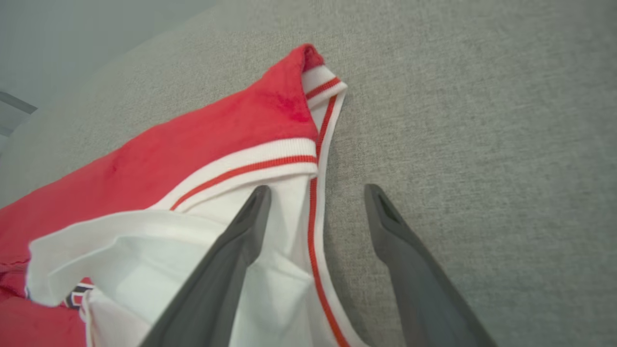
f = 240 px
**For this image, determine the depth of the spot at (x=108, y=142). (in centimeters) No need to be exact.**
21

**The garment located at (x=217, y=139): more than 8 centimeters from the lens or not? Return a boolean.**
true

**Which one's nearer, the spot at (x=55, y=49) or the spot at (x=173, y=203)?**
spot at (x=173, y=203)

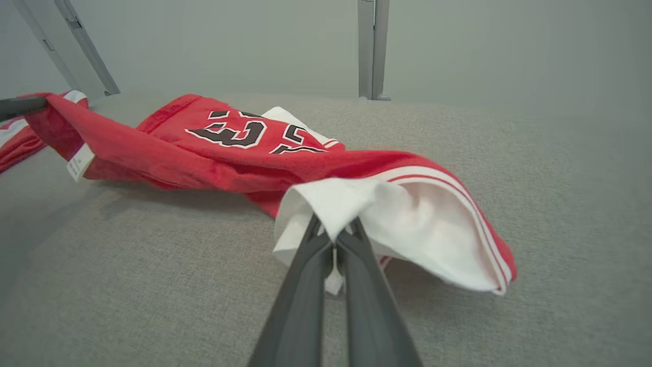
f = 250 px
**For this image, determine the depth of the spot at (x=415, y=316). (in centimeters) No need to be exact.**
15

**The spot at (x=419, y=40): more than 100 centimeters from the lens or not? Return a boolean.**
false

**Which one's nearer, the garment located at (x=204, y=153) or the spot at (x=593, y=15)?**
garment located at (x=204, y=153)

